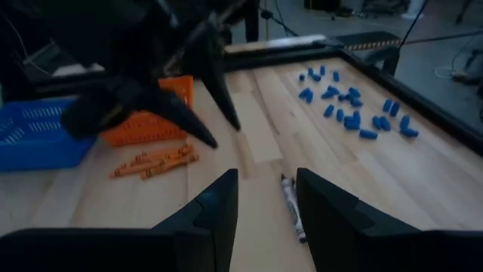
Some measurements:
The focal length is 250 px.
Hit the orange basket at column 145, row 128 sideways toward the nearest side edge of the frame. Which way is that, right or left? -> Left.
Which way does the blue basket at column 39, row 146 travel if it's shoved outward, away from the photo's middle, right or left? -> Left.
